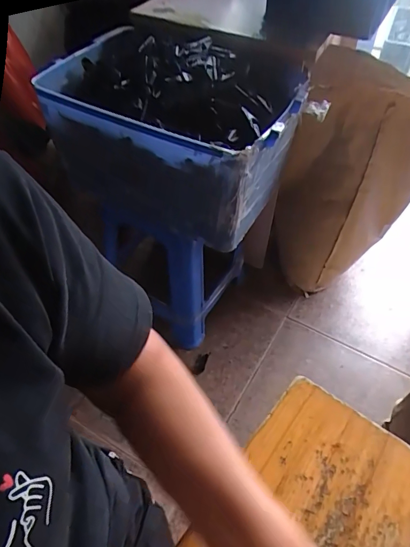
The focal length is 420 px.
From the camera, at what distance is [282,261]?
1491mm

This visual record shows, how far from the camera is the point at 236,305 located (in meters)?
1.31

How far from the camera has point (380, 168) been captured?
1068 millimetres

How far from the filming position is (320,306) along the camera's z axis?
1.37 meters

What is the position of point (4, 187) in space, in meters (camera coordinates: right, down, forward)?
(-0.100, -0.043, 0.209)

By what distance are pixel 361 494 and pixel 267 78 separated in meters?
0.72

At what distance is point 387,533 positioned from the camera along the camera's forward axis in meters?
0.32

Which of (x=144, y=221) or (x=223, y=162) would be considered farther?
(x=144, y=221)

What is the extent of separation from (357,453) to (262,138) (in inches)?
20.36

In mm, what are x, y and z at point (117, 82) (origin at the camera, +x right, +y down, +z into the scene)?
(-161, -351, 774)

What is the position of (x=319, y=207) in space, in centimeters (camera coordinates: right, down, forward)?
(36.0, -20.7, 131.6)

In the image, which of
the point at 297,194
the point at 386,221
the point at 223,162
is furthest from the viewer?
the point at 297,194

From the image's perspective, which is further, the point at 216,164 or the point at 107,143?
the point at 107,143

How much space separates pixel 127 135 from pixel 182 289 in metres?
0.44

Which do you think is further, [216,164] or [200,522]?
[216,164]

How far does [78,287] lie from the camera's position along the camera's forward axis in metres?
0.26

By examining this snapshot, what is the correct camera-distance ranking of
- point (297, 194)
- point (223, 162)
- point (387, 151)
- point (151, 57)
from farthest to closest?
point (297, 194) > point (387, 151) > point (151, 57) > point (223, 162)

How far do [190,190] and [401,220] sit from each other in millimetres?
1698

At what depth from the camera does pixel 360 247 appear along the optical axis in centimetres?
125.5

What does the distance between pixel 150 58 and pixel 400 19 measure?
73.02 inches

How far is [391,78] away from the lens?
90.7cm

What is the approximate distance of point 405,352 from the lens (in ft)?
4.16

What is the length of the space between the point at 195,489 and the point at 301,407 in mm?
136
